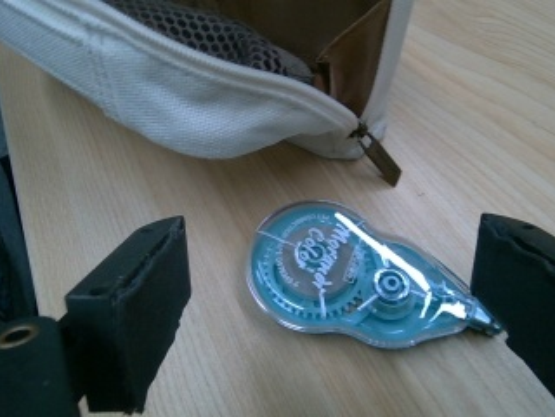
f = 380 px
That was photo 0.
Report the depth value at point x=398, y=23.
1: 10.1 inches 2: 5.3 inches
2
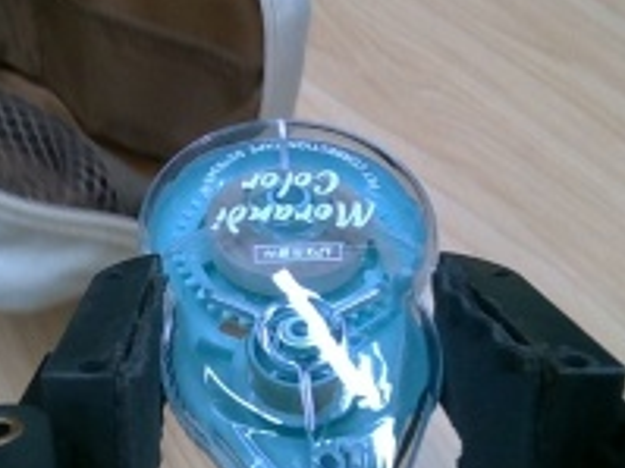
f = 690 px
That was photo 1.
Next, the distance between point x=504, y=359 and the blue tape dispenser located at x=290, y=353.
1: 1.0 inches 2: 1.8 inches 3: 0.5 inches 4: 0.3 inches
1
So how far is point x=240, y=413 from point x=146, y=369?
0.6 inches
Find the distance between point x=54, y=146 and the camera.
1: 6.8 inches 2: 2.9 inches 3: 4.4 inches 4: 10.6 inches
1
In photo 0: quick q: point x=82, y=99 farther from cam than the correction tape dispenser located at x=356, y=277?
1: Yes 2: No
1
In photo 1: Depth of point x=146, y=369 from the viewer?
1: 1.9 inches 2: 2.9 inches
2
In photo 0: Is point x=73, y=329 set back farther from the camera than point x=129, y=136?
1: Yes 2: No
2
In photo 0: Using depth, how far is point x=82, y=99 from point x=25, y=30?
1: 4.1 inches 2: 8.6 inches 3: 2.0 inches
1
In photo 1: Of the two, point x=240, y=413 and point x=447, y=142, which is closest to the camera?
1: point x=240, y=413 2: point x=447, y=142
1
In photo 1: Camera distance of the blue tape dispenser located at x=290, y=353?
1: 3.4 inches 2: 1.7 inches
1
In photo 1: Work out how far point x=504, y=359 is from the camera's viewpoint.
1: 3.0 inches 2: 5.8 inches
1
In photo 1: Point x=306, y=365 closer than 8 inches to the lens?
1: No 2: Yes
2
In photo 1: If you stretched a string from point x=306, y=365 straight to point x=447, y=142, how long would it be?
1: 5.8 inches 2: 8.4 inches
2
